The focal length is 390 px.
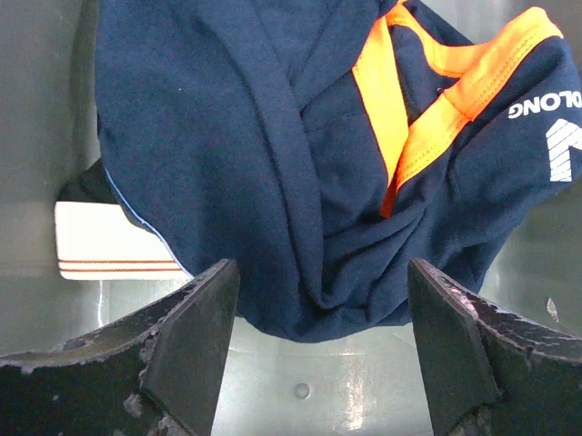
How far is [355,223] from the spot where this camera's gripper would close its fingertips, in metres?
0.026

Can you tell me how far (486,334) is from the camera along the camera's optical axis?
0.248 ft

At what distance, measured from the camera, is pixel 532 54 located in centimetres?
14.8

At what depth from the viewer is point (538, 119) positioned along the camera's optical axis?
0.471ft

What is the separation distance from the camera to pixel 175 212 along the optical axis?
155 millimetres

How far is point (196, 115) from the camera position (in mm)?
149

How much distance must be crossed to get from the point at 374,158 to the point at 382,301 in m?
0.059

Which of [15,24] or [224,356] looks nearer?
[224,356]

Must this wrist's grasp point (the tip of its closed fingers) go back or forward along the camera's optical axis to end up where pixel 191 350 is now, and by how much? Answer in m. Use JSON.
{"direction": "back", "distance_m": 0.049}

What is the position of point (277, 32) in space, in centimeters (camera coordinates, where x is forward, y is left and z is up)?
(15.6, 0.5, 7.4)

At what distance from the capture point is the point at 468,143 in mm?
164

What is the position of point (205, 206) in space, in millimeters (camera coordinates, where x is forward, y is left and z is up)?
(153, 32, 4)

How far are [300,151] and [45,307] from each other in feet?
0.429

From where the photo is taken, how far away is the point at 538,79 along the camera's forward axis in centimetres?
14.8

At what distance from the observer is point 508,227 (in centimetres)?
15.5

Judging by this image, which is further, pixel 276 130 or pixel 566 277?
pixel 566 277

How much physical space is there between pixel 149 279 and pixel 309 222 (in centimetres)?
9.1

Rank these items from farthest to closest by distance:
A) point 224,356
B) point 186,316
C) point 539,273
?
point 539,273, point 224,356, point 186,316

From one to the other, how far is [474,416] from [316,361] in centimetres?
12.9

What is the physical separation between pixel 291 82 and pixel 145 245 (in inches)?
4.13

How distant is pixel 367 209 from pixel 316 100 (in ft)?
0.160

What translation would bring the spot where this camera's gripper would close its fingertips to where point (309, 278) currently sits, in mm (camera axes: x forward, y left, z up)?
(2, 5, -4)

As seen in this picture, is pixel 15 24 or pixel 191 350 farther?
pixel 15 24

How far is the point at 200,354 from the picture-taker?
0.106m

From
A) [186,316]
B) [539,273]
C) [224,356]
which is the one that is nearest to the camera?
[186,316]

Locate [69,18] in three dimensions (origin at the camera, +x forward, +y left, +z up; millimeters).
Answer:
(190, 101, 92)

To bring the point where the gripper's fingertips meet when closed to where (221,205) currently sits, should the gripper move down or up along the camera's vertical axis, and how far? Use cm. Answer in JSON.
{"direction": "up", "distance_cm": 2.4}
